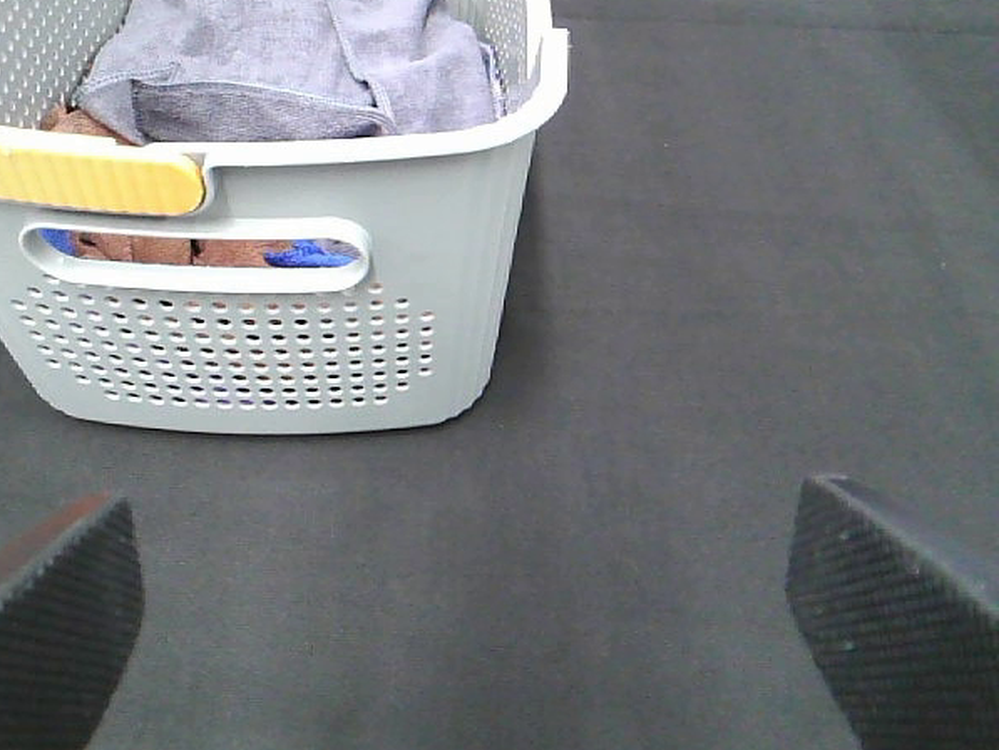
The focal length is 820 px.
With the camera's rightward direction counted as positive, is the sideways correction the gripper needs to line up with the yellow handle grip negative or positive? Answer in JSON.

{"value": "negative"}

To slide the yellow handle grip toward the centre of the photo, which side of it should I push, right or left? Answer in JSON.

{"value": "left"}

